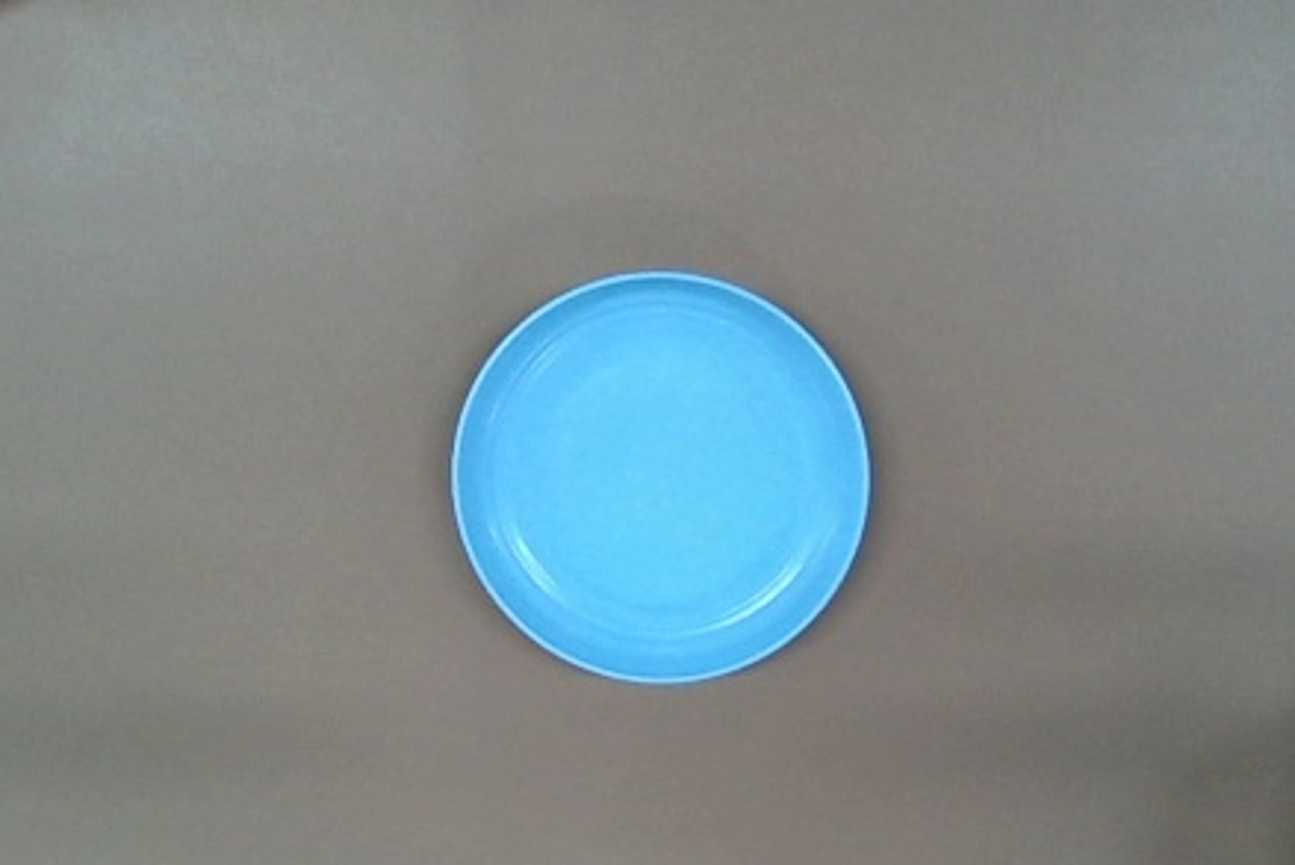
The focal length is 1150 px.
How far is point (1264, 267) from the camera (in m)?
0.539
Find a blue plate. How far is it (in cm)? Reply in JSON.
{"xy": [662, 453], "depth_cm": 56.4}
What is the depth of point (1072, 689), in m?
0.595
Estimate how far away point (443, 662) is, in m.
0.599
